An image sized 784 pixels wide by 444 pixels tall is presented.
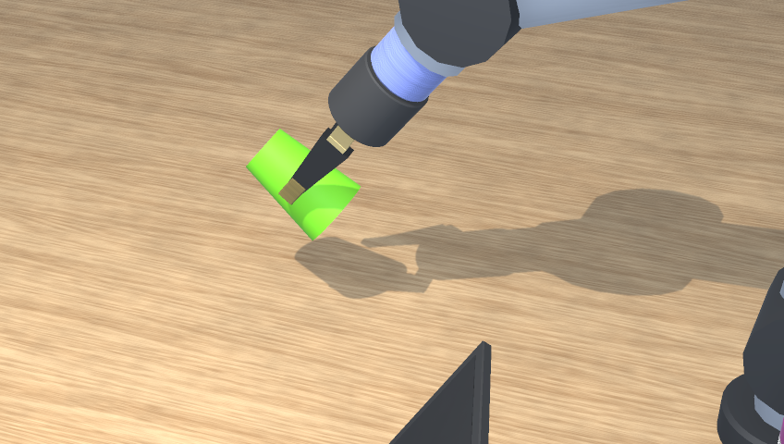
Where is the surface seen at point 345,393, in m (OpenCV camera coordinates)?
(-0.043, 0.159, 1.161)

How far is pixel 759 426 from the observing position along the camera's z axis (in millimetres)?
1078

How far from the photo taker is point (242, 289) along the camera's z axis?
1309 mm

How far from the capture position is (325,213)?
1199 millimetres

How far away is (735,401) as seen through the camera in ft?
3.63

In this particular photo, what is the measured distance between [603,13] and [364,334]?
1.362 ft

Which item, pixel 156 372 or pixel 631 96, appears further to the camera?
pixel 631 96

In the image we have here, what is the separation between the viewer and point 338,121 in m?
1.14

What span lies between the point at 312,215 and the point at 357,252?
0.606 ft

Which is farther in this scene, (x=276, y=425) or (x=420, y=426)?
(x=276, y=425)

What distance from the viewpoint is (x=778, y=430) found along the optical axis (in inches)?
42.30

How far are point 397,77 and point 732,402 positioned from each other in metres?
0.41

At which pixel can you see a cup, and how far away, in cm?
(314, 199), 119.9 cm

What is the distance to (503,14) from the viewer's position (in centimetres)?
100.5

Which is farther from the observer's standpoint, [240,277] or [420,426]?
[240,277]

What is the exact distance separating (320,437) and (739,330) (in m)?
0.45

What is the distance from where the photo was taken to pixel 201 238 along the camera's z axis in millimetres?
1398

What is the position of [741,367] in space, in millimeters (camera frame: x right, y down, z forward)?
(337, 141, 1211)
